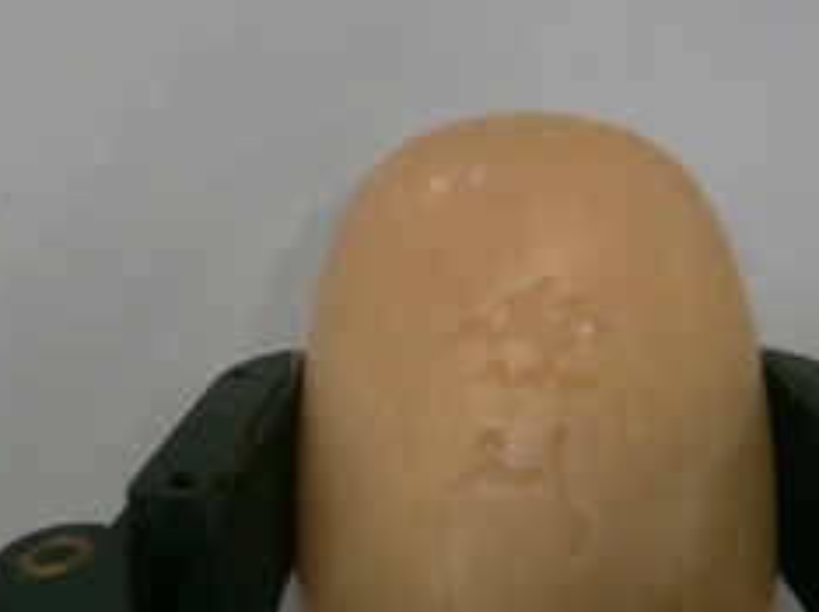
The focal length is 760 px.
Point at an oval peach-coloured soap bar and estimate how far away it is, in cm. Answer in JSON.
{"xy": [533, 543], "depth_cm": 7.4}
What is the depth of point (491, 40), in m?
0.14
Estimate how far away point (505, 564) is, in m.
0.07
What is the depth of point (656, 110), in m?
0.13
